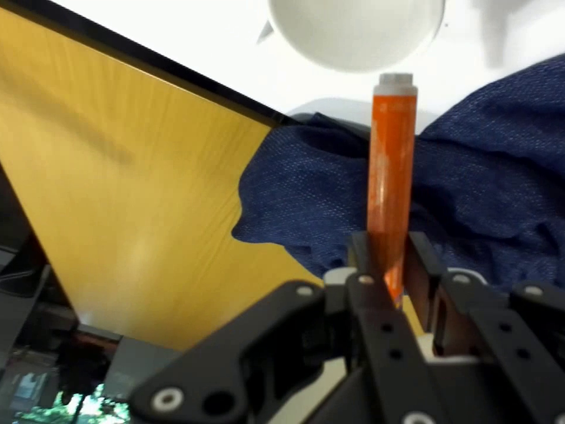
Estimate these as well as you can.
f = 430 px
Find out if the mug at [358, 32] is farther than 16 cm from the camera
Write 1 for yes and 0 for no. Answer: 1
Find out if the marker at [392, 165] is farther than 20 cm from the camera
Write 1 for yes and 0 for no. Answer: 0
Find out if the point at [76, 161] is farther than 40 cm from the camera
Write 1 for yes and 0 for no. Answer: 1
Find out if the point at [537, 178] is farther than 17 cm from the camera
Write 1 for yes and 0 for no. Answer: 1
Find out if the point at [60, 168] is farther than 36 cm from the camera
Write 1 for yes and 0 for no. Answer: 1
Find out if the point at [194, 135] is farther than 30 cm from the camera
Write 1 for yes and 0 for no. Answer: 1
